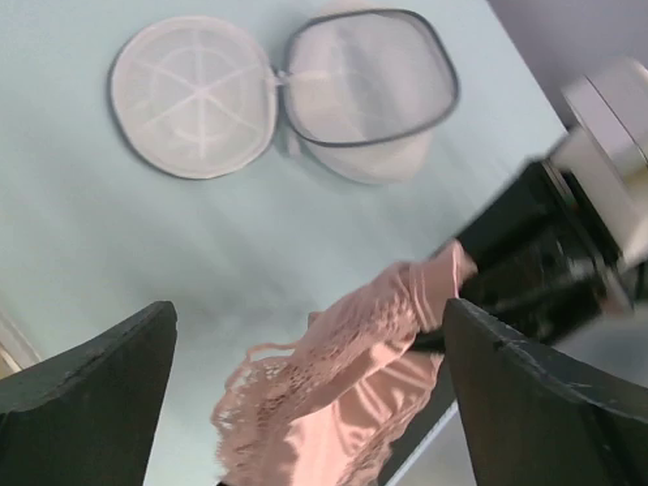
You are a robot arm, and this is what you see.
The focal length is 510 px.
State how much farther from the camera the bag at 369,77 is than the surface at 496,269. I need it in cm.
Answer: 32.6
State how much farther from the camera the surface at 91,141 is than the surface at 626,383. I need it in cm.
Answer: 35.6
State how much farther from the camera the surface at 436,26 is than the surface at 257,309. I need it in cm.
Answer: 15.4
